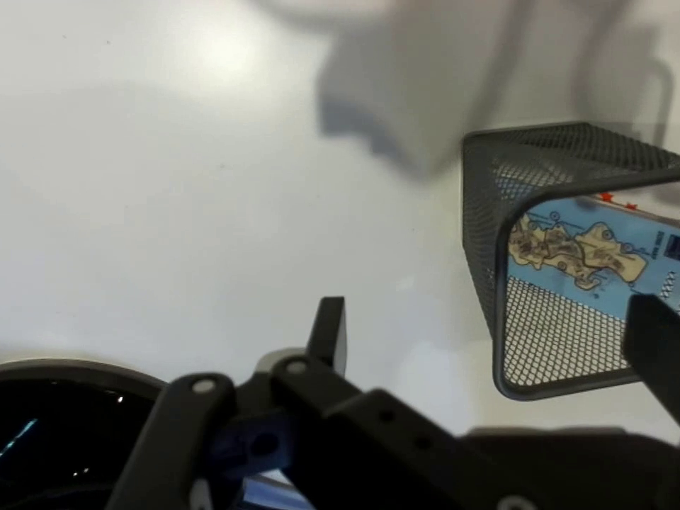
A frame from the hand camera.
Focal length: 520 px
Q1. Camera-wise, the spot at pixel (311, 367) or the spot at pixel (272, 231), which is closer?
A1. The spot at pixel (311, 367).

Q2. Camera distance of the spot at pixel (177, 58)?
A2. ~24.6 cm.

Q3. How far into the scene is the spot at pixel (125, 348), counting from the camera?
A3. ~32.0 cm.

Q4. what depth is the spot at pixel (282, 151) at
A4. ~26.7 cm.

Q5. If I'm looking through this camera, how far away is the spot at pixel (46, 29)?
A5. ~24.0 cm.

